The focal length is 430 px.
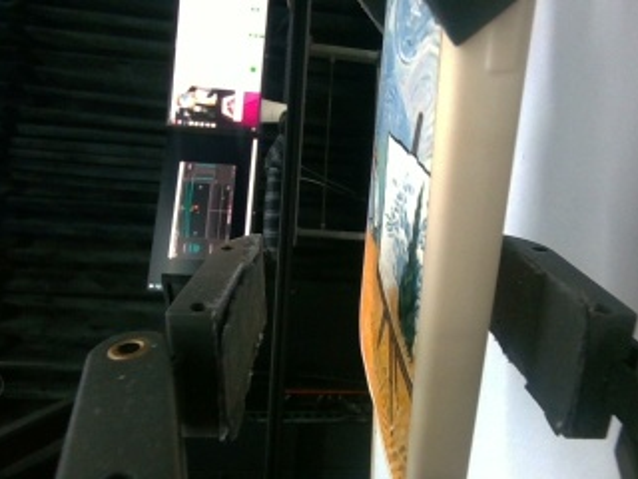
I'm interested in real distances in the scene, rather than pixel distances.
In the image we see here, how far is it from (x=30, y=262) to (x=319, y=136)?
4.942ft

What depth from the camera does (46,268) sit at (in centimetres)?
212.8

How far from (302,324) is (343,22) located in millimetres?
1537

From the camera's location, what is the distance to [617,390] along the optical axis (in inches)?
2.60

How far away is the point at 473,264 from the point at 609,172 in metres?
0.117

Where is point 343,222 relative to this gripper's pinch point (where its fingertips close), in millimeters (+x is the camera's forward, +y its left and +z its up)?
(1927, -105, 87)

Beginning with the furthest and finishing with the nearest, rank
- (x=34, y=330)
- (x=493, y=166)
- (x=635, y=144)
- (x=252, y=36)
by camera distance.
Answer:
(x=34, y=330), (x=252, y=36), (x=635, y=144), (x=493, y=166)

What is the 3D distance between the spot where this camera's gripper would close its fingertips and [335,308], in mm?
1515

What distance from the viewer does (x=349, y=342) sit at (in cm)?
160.0

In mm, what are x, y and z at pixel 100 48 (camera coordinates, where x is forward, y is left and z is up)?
(2204, 1085, 950)

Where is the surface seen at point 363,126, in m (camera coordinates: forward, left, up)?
(2.081, -0.220, 0.543)

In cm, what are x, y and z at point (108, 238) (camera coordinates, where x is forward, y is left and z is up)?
(214.4, 101.4, 0.5)

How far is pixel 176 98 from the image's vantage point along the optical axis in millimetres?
1836

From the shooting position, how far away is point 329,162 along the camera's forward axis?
2.061 meters

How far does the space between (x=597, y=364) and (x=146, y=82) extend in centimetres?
245.3

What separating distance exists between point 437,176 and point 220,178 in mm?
1826

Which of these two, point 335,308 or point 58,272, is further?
point 58,272

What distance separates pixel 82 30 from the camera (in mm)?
2205

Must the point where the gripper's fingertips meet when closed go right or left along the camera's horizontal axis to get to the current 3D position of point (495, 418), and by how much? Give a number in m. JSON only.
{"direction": "right", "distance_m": 0.073}

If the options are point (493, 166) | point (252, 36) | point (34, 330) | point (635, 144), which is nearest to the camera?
point (493, 166)

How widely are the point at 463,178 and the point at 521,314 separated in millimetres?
40

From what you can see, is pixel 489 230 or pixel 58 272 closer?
pixel 489 230

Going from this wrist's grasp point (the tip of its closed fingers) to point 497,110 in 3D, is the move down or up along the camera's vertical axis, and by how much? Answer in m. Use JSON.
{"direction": "up", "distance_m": 0.025}

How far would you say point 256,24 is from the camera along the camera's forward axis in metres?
1.858

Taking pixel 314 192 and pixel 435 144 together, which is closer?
pixel 435 144

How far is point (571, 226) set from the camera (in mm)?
164

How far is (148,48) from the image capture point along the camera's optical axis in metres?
2.214
